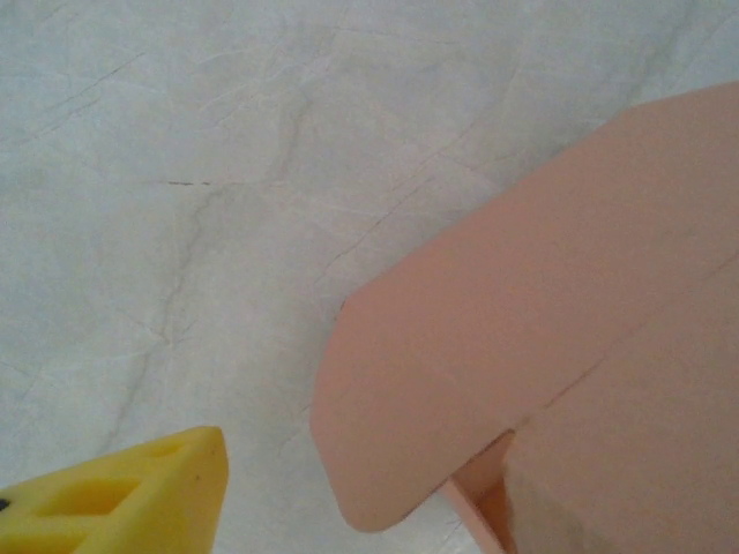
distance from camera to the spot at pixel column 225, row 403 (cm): 19.2
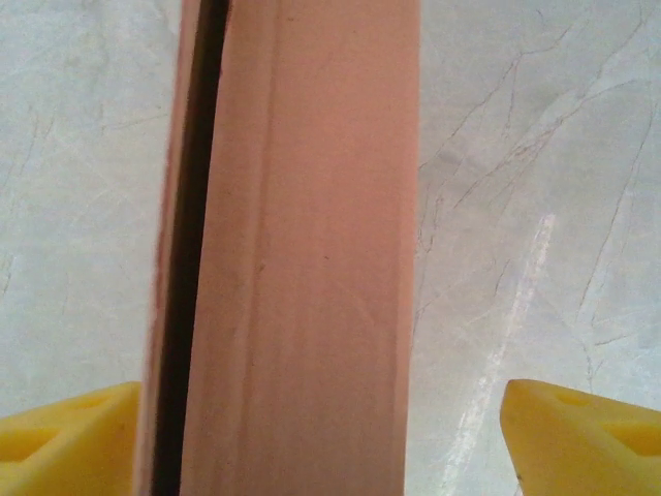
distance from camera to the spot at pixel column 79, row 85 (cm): 18.8
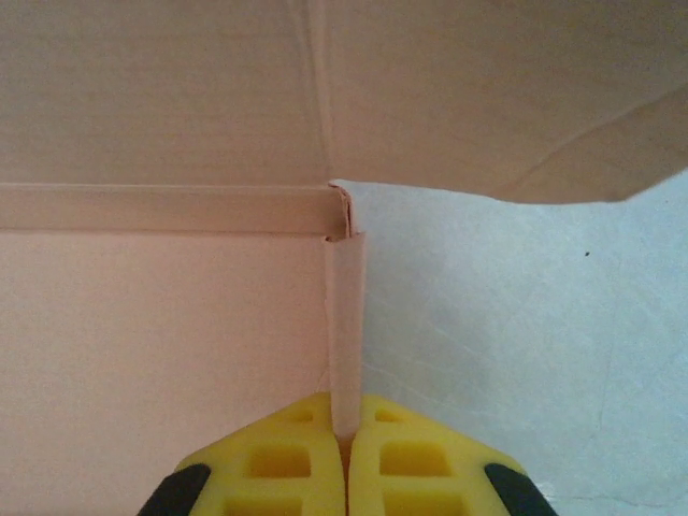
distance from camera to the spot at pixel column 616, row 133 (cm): 10.1
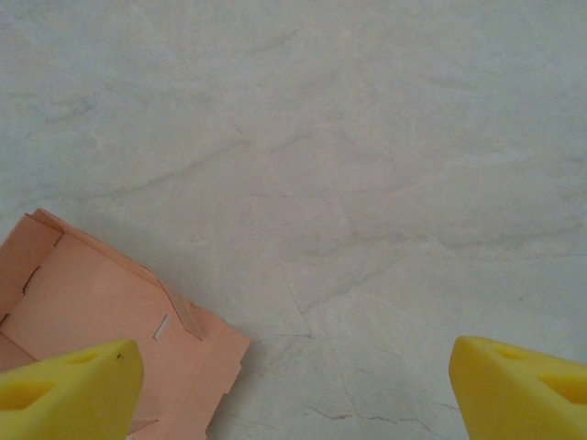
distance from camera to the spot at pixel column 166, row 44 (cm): 42.6
